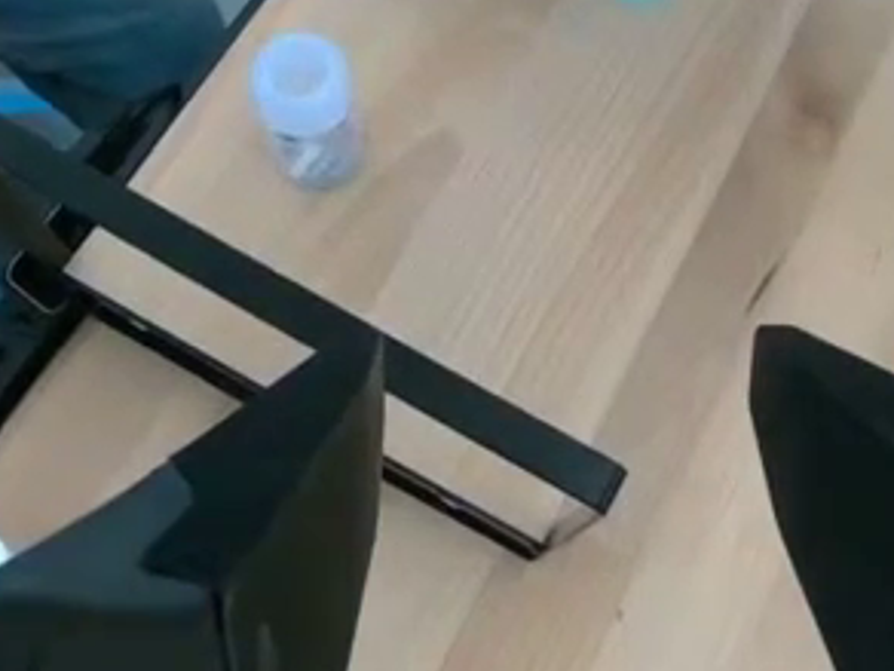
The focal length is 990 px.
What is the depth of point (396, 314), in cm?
35.6
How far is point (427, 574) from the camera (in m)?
0.366
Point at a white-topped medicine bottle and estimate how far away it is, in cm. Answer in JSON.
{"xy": [304, 105], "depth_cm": 32.3}
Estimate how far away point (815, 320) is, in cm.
40.8
